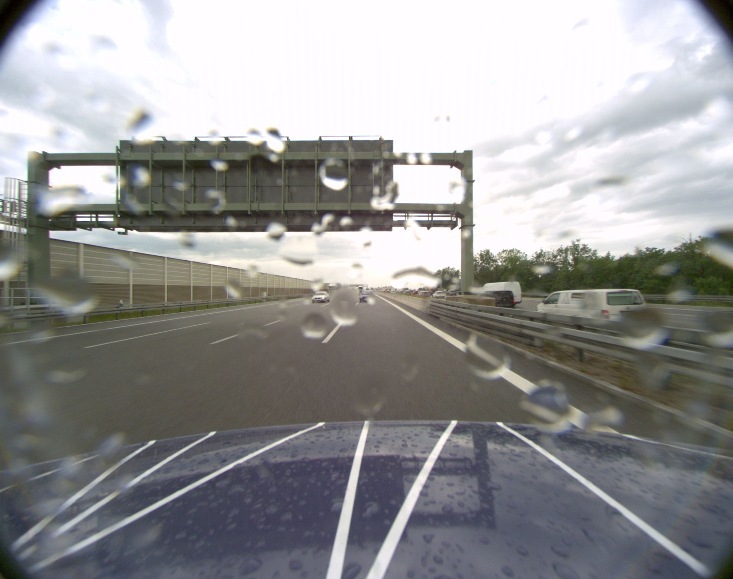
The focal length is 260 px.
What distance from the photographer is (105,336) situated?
418 inches

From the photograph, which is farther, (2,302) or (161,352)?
(2,302)

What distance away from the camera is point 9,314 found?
1248 cm

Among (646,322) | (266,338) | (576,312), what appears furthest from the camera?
(576,312)

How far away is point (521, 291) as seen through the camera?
2575cm

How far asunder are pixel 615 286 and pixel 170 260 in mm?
91416

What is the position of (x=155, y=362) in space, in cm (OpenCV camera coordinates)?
(-530, 174, 641)

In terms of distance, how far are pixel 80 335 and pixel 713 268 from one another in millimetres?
93537

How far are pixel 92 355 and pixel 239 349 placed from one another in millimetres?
4163

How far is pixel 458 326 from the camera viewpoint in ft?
32.0

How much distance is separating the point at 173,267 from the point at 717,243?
317 feet

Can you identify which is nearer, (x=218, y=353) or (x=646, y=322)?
(x=218, y=353)

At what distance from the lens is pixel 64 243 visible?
1850 centimetres

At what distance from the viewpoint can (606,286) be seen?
213 ft

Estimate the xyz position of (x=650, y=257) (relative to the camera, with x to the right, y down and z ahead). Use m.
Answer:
(63.99, -7.94, 58.22)

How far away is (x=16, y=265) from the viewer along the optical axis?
1596 cm

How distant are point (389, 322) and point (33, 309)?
66.6 ft

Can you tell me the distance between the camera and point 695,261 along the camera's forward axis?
52991 millimetres

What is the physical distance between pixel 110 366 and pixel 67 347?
464 cm

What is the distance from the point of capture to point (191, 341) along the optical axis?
899 cm

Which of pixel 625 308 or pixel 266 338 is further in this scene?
pixel 625 308

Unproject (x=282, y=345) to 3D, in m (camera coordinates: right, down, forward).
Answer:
(-2.66, 1.64, 8.01)

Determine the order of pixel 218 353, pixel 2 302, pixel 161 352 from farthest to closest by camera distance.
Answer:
pixel 2 302 → pixel 161 352 → pixel 218 353
